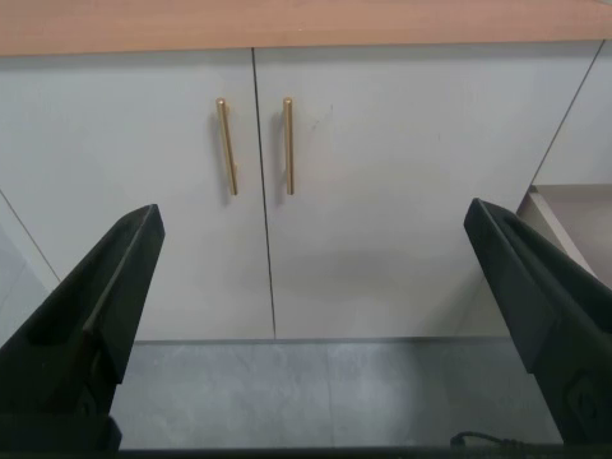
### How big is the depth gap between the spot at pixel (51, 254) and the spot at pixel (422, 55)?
21.3 cm

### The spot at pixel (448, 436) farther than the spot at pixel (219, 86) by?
40.3 cm

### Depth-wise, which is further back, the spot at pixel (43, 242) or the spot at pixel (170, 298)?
the spot at pixel (170, 298)

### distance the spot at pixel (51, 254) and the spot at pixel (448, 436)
88.3 cm

